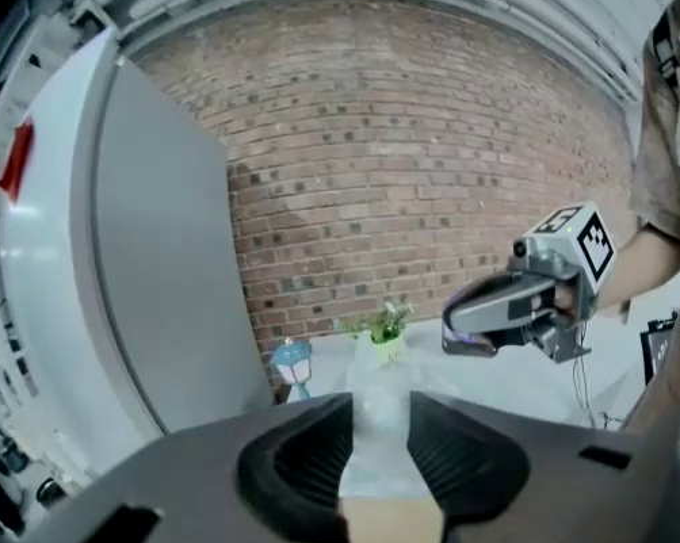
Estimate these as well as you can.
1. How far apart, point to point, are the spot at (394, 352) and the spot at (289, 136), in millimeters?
About 820 mm
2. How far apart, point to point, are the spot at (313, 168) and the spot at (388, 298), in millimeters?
About 559 mm
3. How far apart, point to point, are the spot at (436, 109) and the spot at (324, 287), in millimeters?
About 867 mm
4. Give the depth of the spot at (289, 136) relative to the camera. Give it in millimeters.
About 705 mm
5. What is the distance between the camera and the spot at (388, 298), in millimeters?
About 773 mm
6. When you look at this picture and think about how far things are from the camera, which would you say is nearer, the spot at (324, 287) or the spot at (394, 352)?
The spot at (394, 352)
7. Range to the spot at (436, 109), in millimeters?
About 679 mm
